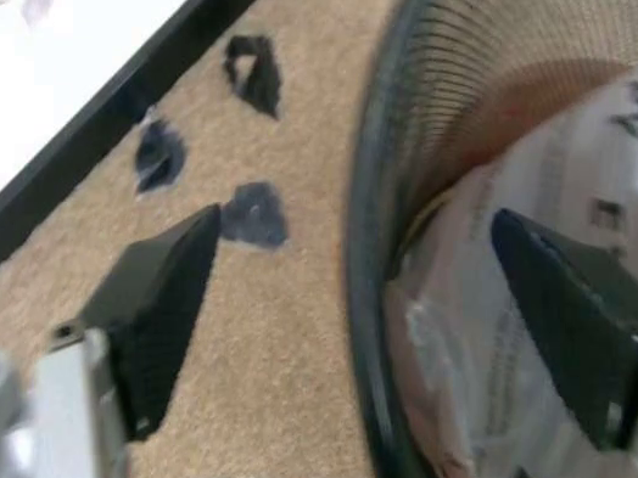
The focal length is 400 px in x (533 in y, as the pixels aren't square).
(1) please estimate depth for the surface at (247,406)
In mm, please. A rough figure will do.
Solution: 340
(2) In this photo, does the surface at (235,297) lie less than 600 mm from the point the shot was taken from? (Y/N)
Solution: Y.
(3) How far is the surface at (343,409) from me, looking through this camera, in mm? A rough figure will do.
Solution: 338
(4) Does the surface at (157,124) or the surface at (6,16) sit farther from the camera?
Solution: surface at (157,124)
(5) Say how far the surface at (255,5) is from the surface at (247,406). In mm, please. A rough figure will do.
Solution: 291
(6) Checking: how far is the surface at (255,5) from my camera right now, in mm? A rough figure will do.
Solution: 398
